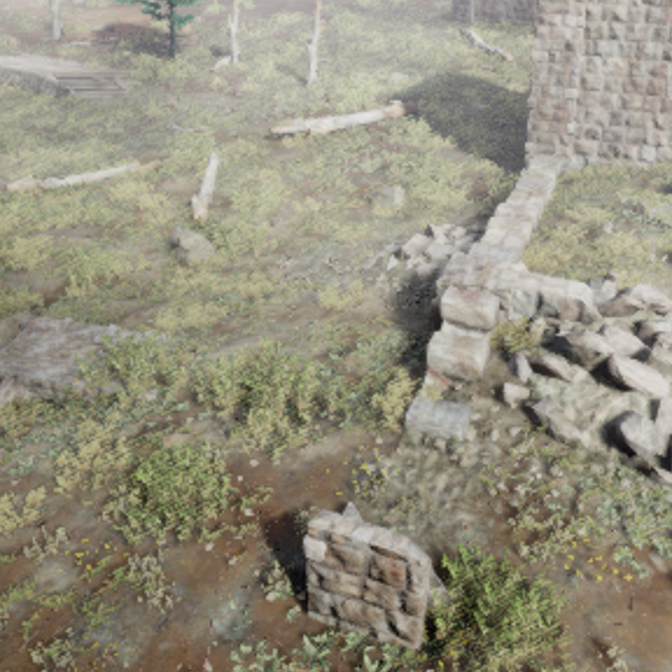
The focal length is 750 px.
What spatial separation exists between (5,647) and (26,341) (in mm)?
6517

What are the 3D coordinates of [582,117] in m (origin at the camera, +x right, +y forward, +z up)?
(7.01, 19.89, 6.20)

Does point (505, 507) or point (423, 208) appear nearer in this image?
point (505, 507)

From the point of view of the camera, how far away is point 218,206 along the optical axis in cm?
2035

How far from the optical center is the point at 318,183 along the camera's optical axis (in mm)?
21229

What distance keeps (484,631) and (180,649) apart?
3.16 m

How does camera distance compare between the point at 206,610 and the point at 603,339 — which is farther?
the point at 603,339

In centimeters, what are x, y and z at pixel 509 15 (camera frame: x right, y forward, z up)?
(976, 3872, 1805)

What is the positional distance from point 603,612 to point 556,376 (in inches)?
132

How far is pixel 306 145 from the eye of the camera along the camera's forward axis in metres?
24.0

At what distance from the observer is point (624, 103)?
1924 centimetres

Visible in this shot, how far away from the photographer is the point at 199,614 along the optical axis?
907cm

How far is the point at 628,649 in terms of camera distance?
335 inches

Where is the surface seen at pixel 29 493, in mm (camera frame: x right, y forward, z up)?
(-3773, 10403, -1818)

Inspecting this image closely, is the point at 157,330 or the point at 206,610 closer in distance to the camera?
the point at 206,610

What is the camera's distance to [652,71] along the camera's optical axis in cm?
1855

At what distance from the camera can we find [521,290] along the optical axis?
12.4 metres

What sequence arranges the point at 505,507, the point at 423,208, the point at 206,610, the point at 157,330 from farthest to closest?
the point at 423,208 → the point at 157,330 → the point at 505,507 → the point at 206,610

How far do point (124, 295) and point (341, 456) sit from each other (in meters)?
7.98

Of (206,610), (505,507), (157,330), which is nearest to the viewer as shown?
(206,610)

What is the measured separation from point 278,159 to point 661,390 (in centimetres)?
1542

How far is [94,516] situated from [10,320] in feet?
21.1

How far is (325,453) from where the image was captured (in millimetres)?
10884
